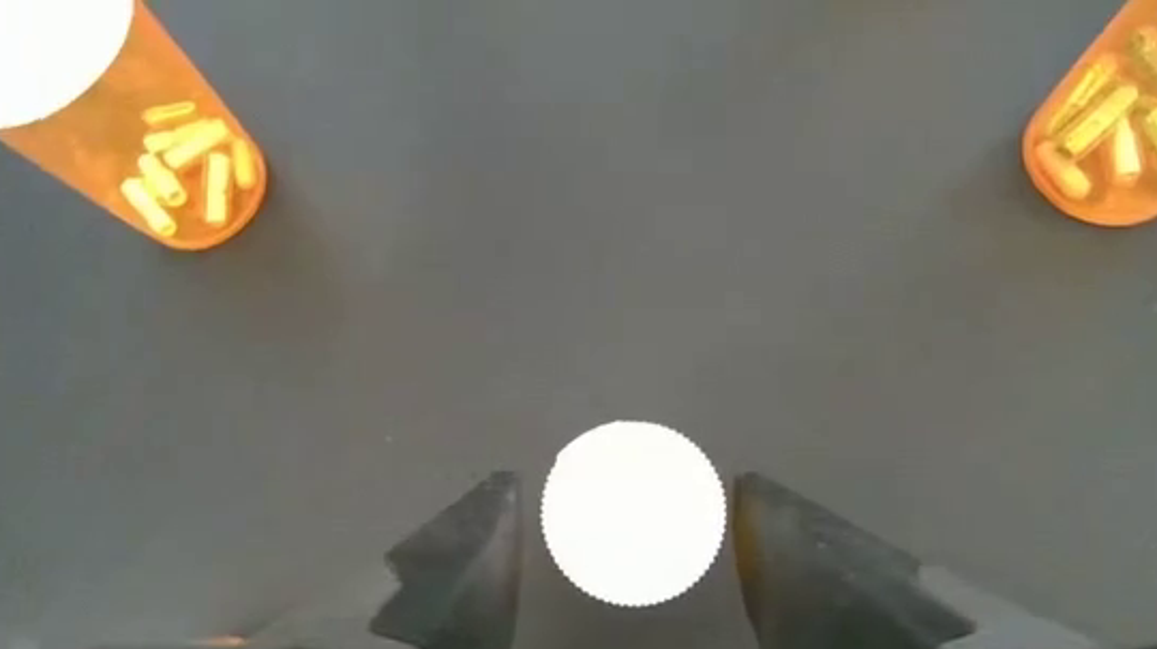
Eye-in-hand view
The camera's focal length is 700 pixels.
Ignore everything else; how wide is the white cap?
0.027 m
